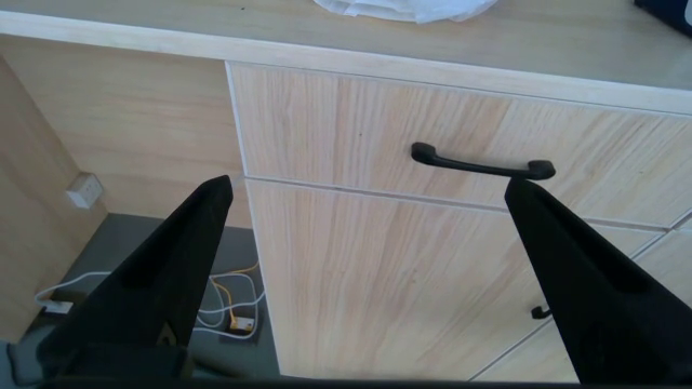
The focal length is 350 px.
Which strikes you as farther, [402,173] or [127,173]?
[127,173]

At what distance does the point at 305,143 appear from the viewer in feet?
1.149

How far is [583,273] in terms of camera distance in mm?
88

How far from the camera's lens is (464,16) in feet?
0.967

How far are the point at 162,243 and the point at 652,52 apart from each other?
1.282 feet

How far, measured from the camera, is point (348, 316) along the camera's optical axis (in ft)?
2.077

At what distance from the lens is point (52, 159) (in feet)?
3.396

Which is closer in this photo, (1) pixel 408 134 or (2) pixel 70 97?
(1) pixel 408 134

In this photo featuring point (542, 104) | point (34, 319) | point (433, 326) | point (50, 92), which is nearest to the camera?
point (542, 104)

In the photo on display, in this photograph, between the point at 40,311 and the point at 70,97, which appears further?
the point at 40,311

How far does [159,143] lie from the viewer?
1.039 meters

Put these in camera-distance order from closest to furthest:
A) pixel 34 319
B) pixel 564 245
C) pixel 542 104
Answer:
pixel 564 245 → pixel 542 104 → pixel 34 319

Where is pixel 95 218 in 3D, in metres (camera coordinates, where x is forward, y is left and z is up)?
(1.238, 0.877, -0.062)

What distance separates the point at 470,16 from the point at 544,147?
134 millimetres

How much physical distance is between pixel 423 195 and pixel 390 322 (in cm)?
33.6

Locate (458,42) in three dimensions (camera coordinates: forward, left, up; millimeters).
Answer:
(285, -92, 129)

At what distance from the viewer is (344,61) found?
27.8cm

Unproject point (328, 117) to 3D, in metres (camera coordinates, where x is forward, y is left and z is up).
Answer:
(0.324, 0.015, 0.077)

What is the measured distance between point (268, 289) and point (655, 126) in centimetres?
53.4

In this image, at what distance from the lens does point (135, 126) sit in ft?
3.282

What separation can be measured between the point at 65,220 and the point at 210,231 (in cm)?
131.6

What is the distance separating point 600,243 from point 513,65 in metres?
0.225

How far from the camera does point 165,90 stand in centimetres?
90.3
